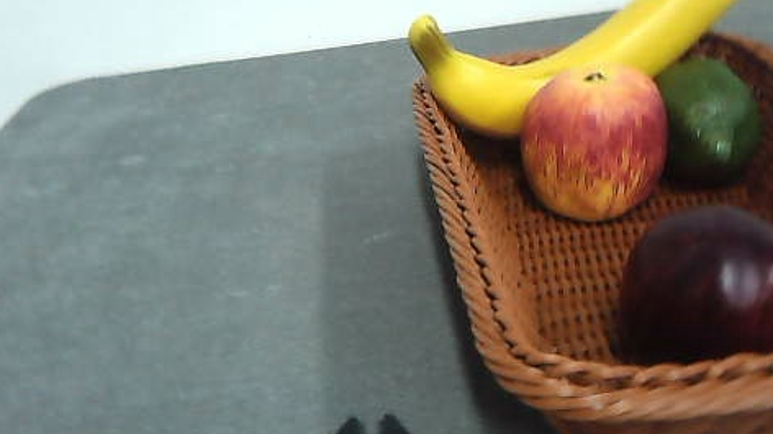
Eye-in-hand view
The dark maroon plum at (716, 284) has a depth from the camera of 0.25 meters.
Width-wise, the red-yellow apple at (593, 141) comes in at 0.07 meters.
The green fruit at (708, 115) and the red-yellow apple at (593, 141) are 0.07 meters apart.
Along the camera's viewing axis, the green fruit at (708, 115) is 0.36 meters out.
